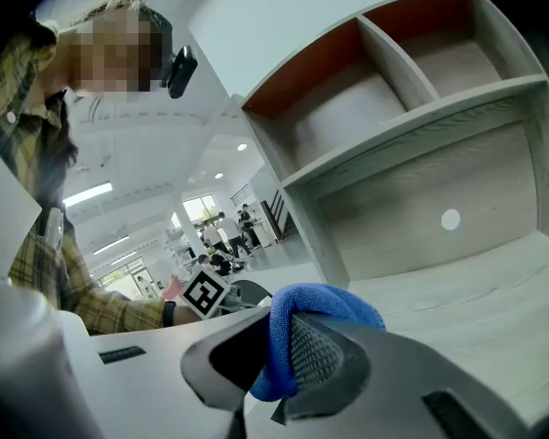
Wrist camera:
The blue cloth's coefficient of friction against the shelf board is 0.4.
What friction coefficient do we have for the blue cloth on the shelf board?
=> 0.4
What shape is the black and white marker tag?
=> It's a square, seen tilted.
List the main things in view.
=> Gripper, blue cloth, wooden shelf unit, person in plaid shirt, square marker, people in background
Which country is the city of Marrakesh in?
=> Morocco
What distance separates point (x=207, y=301) from point (x=361, y=105), in meters? Just the number.
=> 0.50
Please compute the straight-line distance between point (x=394, y=319) and point (x=174, y=189). Use meters. Just the number.
=> 4.20
Taking depth into account, what's the distance between the point at (x=310, y=307) and point (x=228, y=134), in meters? Just the number.
=> 2.82
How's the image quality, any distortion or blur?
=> The room is bright, but the image is a bit soft with strong wide-angle distortion and a pixelated face.
Compute the norm of the vector from point (x=188, y=251) to point (x=258, y=230). Use meters. Just the number.
=> 2.09
